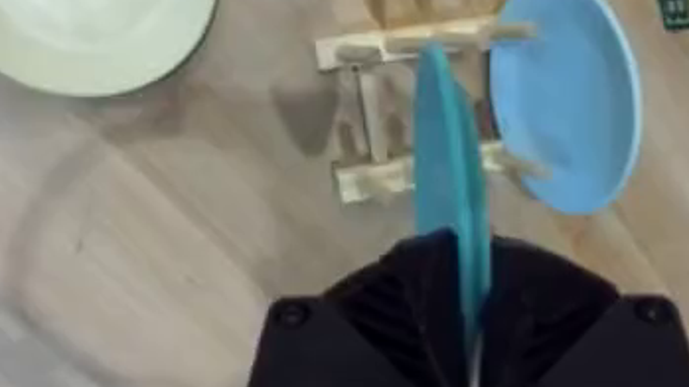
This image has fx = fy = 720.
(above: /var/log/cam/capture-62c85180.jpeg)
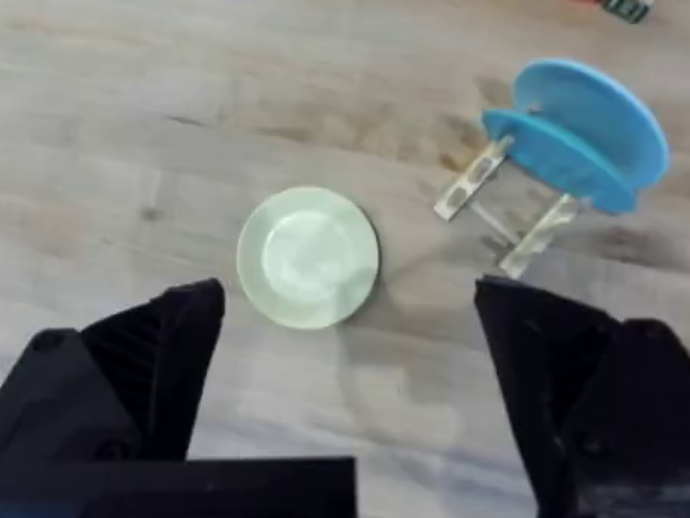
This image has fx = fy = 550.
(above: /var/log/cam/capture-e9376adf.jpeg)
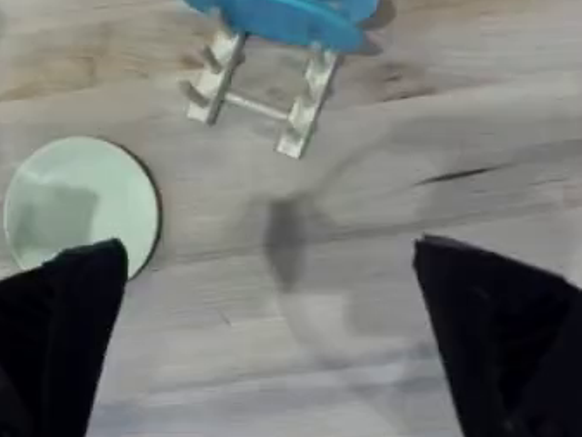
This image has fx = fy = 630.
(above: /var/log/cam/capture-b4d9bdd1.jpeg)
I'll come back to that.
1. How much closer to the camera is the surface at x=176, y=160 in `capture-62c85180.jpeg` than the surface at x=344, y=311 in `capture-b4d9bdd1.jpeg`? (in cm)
7.4 cm
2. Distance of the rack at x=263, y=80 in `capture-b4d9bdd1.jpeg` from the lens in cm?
44.5 cm
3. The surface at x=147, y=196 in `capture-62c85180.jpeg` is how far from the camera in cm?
36.9 cm
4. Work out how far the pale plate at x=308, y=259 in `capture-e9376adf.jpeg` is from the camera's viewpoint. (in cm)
44.3 cm
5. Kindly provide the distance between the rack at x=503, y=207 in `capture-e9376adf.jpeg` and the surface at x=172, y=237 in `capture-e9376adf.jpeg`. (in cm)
27.1 cm
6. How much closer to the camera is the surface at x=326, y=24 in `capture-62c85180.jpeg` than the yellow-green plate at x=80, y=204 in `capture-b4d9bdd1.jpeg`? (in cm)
7.9 cm
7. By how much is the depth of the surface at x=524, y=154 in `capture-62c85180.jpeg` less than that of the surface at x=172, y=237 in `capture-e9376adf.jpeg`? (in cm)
9.3 cm
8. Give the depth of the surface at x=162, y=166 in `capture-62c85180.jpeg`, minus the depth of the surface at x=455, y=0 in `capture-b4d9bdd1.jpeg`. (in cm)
-6.6 cm
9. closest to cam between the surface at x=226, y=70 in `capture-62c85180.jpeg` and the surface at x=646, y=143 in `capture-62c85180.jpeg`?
The surface at x=226, y=70 in `capture-62c85180.jpeg`
